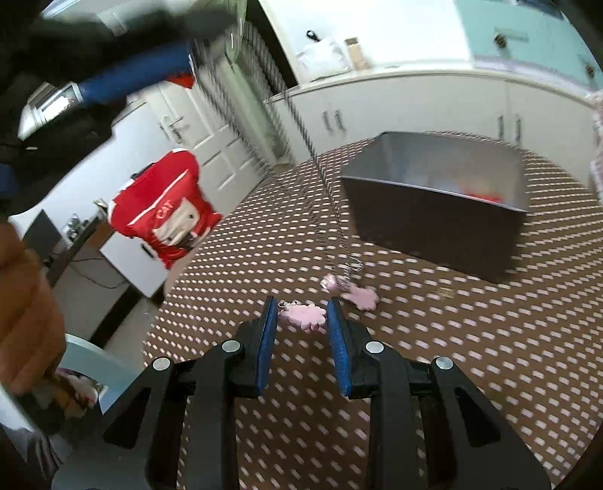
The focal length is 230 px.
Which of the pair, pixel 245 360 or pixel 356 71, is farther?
pixel 356 71

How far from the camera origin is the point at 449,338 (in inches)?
4.54

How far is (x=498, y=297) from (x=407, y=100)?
818 millimetres

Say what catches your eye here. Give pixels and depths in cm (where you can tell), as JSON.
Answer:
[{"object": "grey metal box", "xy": [432, 221], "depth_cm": 13.4}, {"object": "red cushion", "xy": [166, 212], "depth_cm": 80.8}, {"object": "chain", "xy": [324, 180]}, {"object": "pink charm", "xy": [357, 293], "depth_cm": 16.1}]

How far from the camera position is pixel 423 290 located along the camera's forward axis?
0.147 meters

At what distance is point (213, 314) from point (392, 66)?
116.8 cm

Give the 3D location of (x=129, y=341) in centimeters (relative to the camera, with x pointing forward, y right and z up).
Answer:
(123.7, -122.4, -68.0)

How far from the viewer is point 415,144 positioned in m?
0.186

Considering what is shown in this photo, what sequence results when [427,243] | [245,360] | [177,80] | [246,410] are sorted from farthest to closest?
[177,80] → [427,243] → [246,410] → [245,360]

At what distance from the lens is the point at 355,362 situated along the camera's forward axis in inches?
2.87

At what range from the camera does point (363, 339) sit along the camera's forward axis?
86 millimetres

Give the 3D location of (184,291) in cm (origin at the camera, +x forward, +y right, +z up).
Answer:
(24.6, -13.6, -5.3)

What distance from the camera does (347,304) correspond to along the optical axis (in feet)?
0.538

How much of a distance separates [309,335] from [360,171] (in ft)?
0.443

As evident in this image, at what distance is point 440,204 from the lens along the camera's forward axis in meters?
0.121

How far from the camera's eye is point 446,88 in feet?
1.732

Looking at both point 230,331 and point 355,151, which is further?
point 355,151

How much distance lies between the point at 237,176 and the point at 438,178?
1.945 meters
